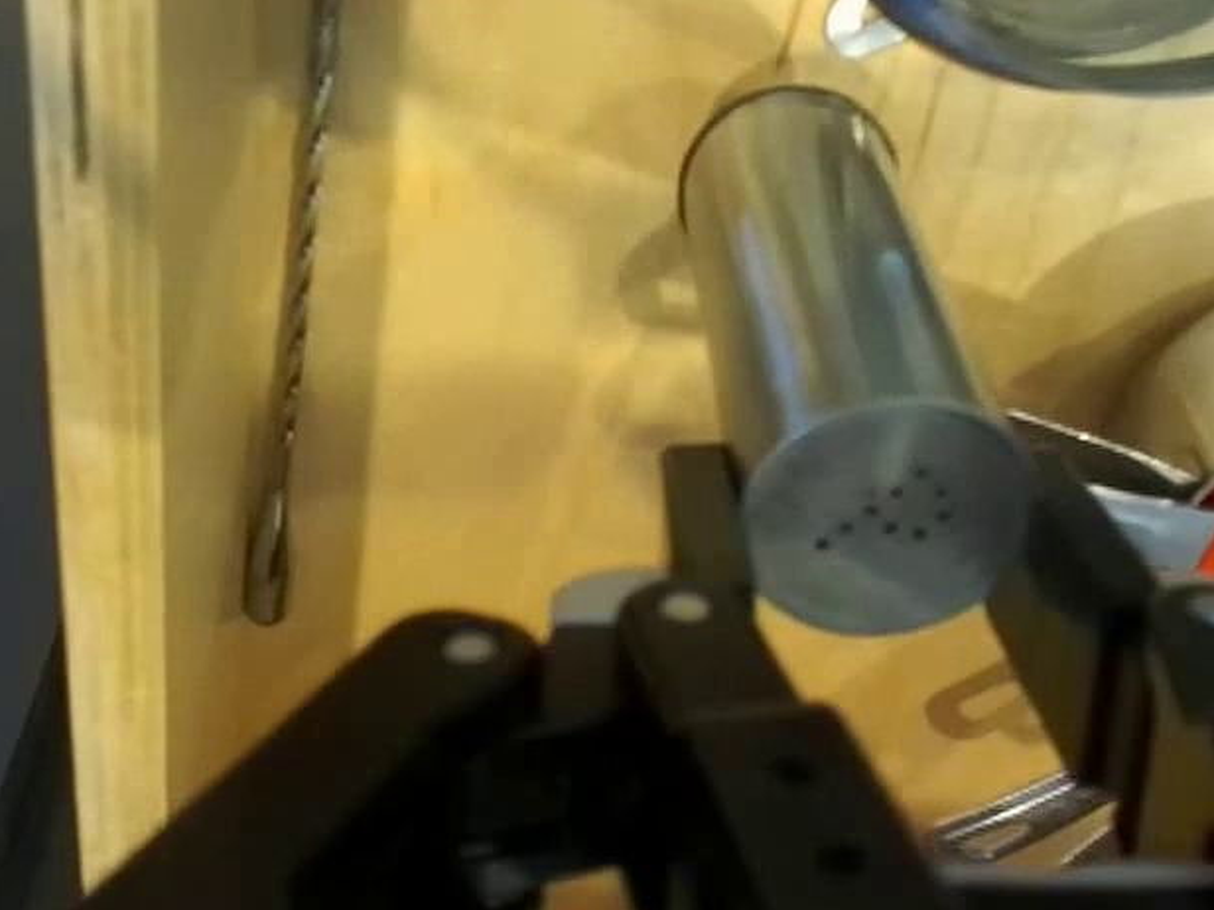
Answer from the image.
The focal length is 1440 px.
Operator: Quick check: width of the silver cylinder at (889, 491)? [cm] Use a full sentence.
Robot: The breadth of the silver cylinder at (889, 491) is about 2.9 cm.
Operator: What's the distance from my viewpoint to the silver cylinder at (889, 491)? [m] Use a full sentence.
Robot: From where the picture was taken, the silver cylinder at (889, 491) is about 0.159 m away.
